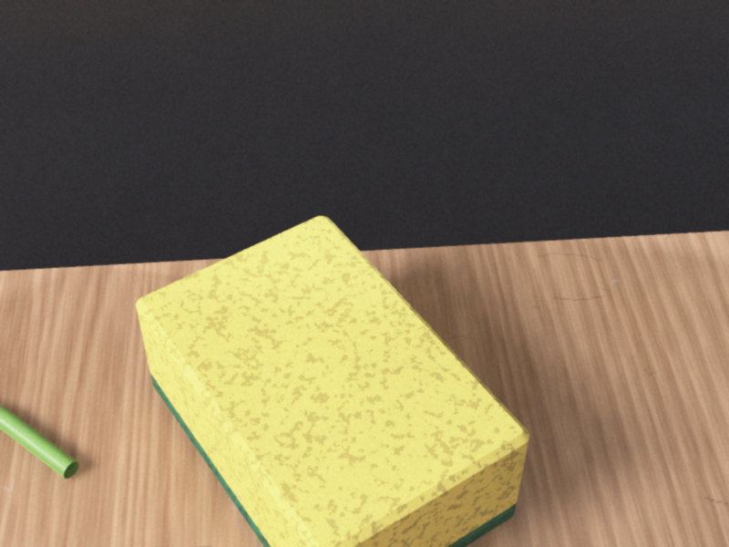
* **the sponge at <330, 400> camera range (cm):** 30.6
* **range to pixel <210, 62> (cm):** 44.3
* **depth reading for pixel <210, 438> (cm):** 32.0
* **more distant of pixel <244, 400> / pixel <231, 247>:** pixel <231, 247>
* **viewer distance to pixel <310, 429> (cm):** 30.0
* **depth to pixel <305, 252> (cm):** 34.4
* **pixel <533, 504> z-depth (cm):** 33.1
